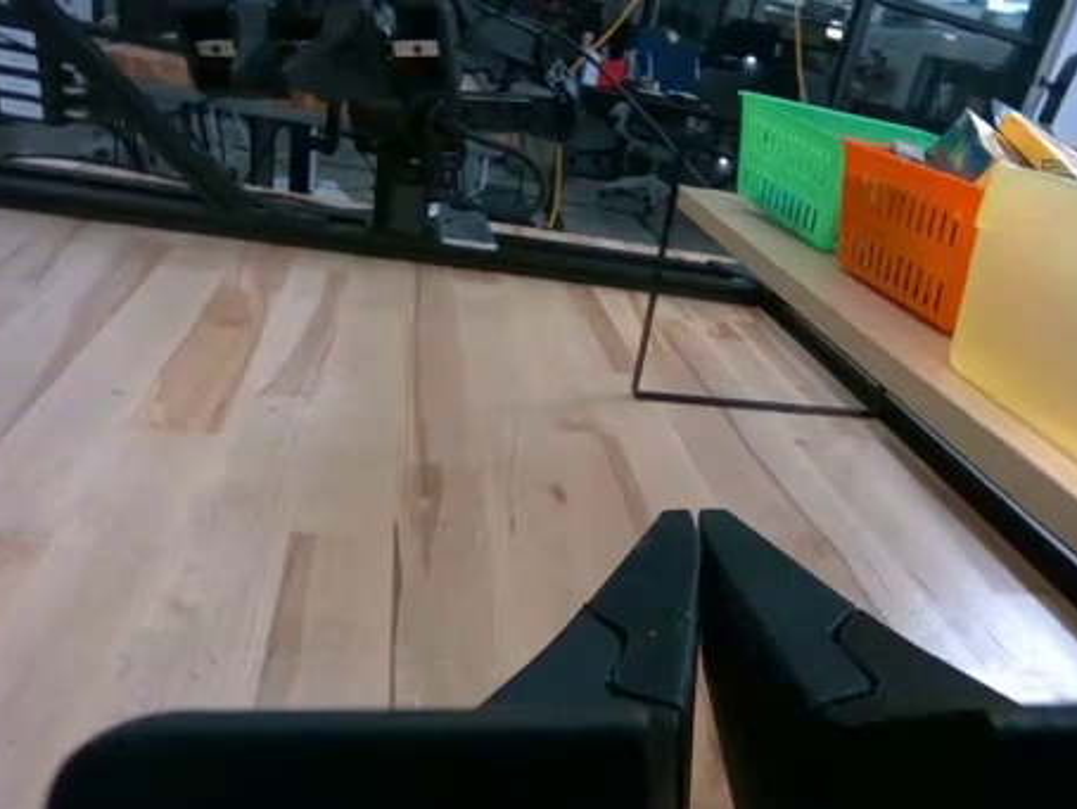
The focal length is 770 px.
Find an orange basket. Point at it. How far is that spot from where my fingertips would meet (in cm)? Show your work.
Where the fingertips would meet: at (714, 559), depth ≈ 10.9 cm
Orange basket: at (909, 205), depth ≈ 31.5 cm
Ahead = object depth - fingertip depth = 31.5 - 10.9 = 20.6 cm
Right of the fingertips ≈ 10.0 cm
Down from the fingertips ≈ -11.0 cm
Straight-line distance = √(ahead² + right² + down²) = √(20.6² + 10.0² + (-11.0)²) = 25.4 cm
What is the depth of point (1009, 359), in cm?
24.3
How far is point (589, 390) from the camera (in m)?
0.539
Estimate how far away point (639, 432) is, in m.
0.499
